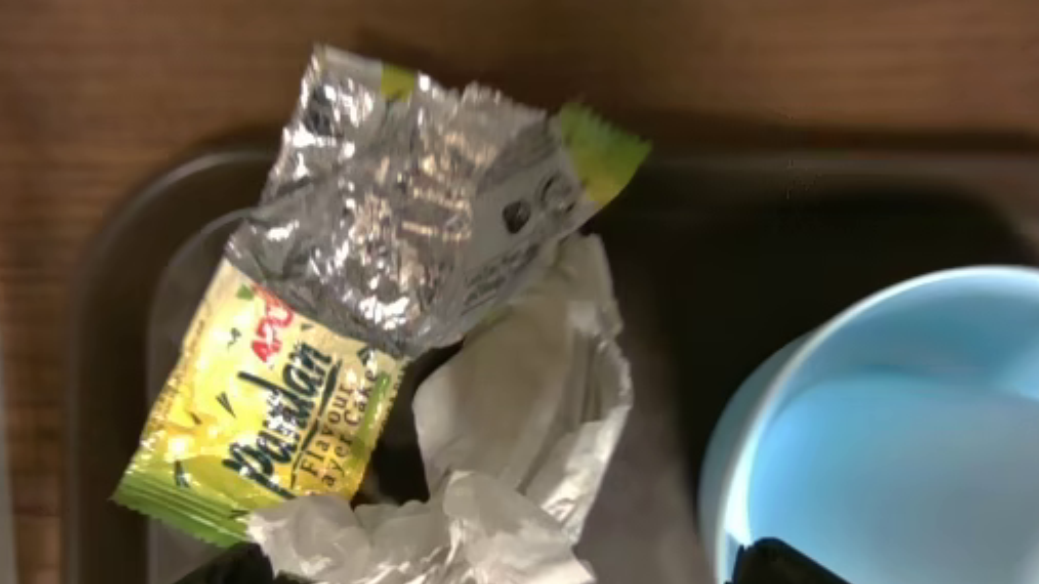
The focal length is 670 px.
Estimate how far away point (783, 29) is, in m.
0.19
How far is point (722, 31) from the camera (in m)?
0.19
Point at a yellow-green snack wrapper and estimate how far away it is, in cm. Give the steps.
Position in the image: (261, 433)
Edges: (213, 542), (312, 320)
Size in the image = √((312 − 213)² + (542 − 320)²) = 243 px
Real size ≈ 6.4 cm
Distance = focal length × real size ÷ size in the image = 670 × 6.4 ÷ 243 = 17.6 cm
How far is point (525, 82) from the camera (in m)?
0.19
